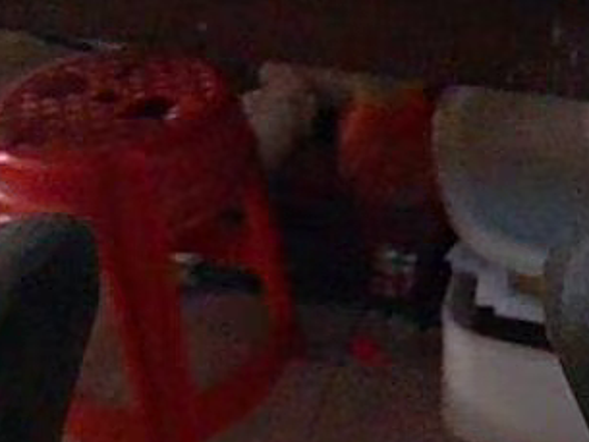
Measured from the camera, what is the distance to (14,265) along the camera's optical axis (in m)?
0.078

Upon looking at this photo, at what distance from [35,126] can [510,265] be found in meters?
0.524

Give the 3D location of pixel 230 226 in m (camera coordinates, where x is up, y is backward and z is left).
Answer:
(-0.007, -0.985, 0.080)

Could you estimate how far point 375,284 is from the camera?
44.86 inches

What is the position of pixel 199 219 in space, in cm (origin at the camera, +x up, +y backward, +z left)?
(0.3, -81.3, 9.9)

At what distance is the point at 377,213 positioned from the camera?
1068 mm

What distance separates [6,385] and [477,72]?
1.430ft

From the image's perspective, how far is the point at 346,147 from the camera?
1038 mm

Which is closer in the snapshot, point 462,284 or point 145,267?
point 145,267

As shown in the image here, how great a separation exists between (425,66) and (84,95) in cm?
45.9

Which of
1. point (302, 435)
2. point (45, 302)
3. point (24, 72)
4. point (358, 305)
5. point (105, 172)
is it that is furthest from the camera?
point (358, 305)

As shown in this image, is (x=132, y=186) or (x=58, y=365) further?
(x=132, y=186)

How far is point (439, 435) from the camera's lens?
101.5 cm

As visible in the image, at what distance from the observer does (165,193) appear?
76.6cm

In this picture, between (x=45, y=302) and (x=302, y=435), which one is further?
(x=302, y=435)

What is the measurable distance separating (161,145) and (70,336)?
68.7 centimetres

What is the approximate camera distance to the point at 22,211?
74.3 cm

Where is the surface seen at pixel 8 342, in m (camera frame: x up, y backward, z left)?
(-0.011, -0.070, 0.026)

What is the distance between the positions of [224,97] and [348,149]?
259 millimetres

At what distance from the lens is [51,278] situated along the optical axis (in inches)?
3.28

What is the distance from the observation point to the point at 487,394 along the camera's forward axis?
0.918 m

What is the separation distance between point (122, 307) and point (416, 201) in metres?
0.430

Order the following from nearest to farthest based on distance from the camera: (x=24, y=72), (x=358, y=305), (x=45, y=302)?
(x=45, y=302), (x=24, y=72), (x=358, y=305)
